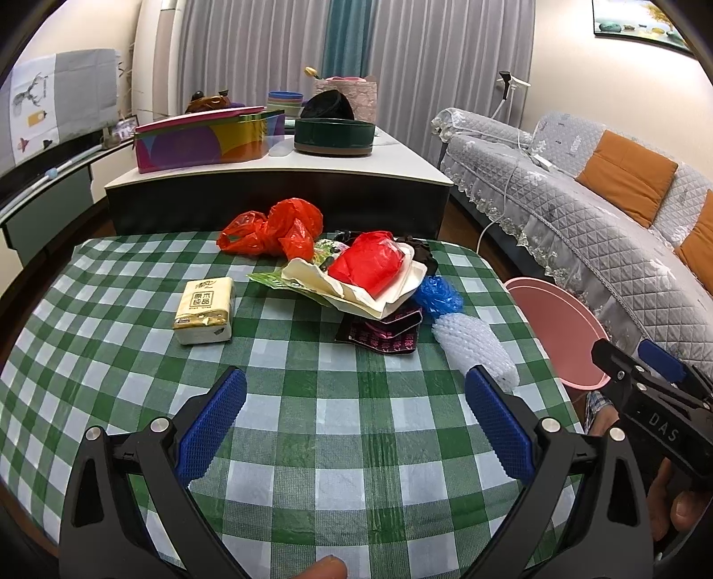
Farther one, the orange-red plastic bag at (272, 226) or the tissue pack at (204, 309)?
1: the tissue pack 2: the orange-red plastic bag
2
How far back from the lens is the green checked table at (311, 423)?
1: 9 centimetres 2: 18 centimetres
2
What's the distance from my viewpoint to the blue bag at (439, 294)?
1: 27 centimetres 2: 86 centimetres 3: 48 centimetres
1
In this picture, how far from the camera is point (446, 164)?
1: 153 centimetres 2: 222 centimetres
1
